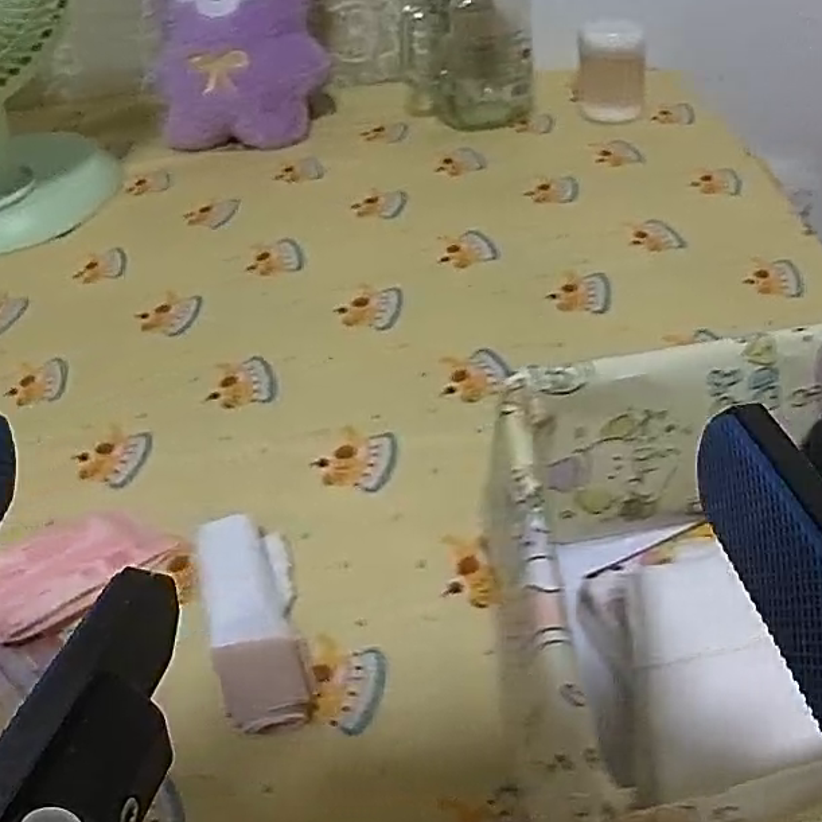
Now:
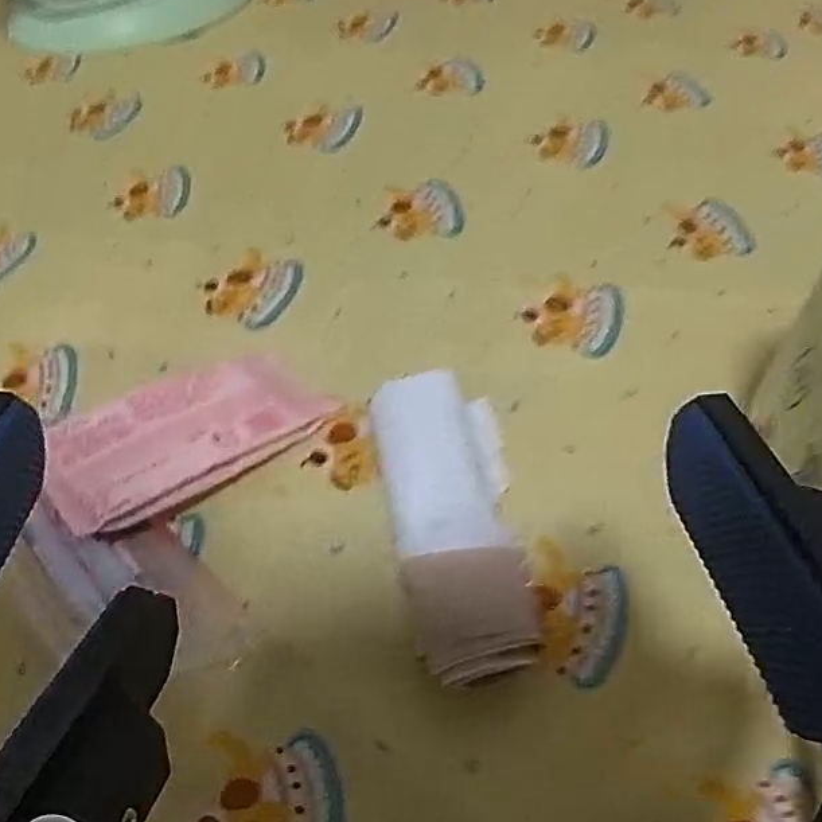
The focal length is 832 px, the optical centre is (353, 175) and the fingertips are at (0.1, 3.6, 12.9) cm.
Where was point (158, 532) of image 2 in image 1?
[47, 640]
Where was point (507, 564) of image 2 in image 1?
[289, 650]
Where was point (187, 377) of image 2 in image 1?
[66, 529]
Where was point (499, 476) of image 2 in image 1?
[287, 588]
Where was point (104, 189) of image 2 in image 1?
[1, 380]
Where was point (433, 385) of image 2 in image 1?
[236, 524]
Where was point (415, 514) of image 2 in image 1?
[221, 617]
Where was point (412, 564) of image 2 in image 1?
[219, 651]
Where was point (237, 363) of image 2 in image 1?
[102, 516]
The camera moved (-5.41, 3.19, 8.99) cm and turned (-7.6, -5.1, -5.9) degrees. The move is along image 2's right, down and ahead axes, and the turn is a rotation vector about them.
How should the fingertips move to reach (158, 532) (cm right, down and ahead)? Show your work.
In image 1: (47, 640)
Lens distortion: too large to triangulate
Estimated depth ≈ 20.7 cm
Right of the camera ≈ -5.3 cm
Down from the camera ≈ 9.7 cm
From the fingertips = (right, down, depth) - fingertips = (-5.3, 9.7, 20.7) - (0.1, 3.6, 12.9) = (-5.4, 6.1, 7.8) cm
Between the fingers? no
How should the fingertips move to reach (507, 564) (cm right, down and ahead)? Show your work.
In image 1: (289, 650)
Lens distortion: too large to triangulate
Estimated depth ≈ 19.1 cm
Right of the camera ≈ 3.9 cm
Down from the camera ≈ 9.8 cm
From the fingertips = (right, down, depth) - fingertips = (3.9, 9.8, 19.1) - (0.1, 3.6, 12.9) = (3.8, 6.2, 6.2) cm
Between the fingers? no
